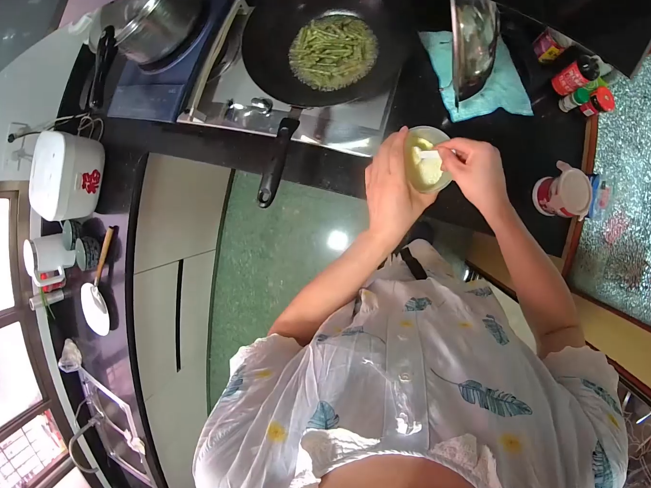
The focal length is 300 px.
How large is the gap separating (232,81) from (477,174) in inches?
26.89

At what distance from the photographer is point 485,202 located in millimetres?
341

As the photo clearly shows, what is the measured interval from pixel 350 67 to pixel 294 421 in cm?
65.0

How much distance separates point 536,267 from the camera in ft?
1.05

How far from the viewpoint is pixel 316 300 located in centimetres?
41.2

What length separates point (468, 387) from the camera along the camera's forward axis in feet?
0.68

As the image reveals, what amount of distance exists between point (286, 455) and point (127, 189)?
96.0 cm

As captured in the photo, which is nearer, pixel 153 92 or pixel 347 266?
pixel 347 266

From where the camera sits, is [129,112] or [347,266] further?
[129,112]

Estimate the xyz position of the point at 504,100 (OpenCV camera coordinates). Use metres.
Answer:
(0.425, -0.356, 0.560)

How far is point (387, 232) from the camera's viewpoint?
0.41 meters

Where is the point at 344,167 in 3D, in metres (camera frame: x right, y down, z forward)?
(0.042, -0.180, 0.679)

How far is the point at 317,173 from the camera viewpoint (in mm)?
678

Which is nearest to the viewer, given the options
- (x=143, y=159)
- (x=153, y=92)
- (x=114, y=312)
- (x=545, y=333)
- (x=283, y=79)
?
(x=545, y=333)

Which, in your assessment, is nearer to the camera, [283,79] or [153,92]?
[283,79]

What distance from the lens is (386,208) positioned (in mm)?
403

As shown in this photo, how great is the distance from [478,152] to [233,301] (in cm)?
160.6

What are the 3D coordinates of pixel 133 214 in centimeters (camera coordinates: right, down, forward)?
(-66.1, -9.5, 84.7)

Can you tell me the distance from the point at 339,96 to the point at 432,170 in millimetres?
303

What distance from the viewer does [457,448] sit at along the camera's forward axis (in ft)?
0.51

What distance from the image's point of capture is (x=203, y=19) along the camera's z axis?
541 millimetres

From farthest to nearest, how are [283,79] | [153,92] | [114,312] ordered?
[114,312] → [153,92] → [283,79]

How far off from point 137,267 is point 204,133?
22.91 inches
